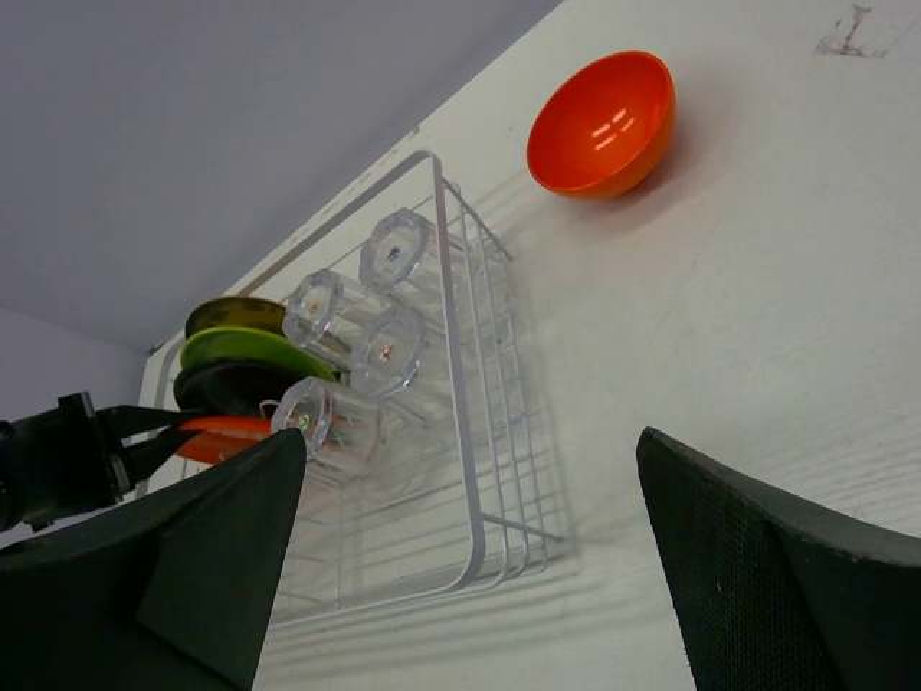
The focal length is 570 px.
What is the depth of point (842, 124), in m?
0.336
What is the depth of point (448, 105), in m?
0.630
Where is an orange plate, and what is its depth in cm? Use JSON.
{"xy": [225, 435], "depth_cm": 46.9}
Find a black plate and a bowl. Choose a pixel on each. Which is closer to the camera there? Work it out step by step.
Black plate: at (225, 385), depth: about 47.9 cm
Bowl: at (602, 130), depth: about 42.8 cm
Comparison: 42.8 < 47.9
Closer: bowl
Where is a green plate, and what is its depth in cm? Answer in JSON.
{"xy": [222, 341], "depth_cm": 47.9}
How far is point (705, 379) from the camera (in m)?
0.338
